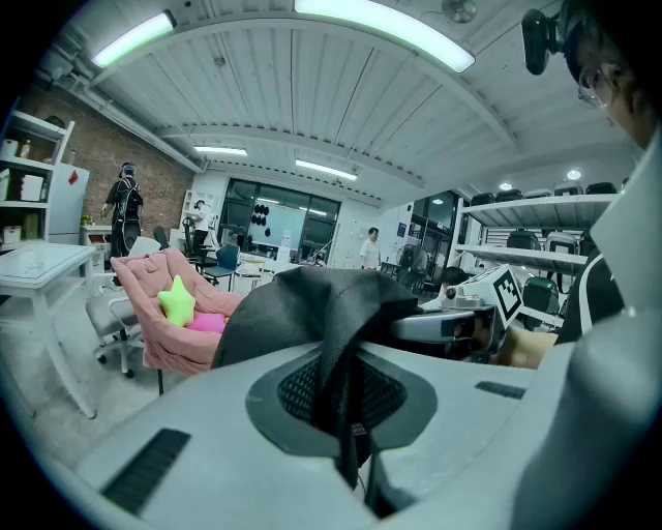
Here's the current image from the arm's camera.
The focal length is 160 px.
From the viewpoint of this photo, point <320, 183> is 454 centimeters away.
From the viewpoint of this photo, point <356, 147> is 247 centimeters away.
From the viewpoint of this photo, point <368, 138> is 214 centimeters away.
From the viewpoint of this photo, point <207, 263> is 213 centimeters away.
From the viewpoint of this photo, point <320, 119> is 191 centimeters away.
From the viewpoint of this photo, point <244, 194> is 450 centimeters away.
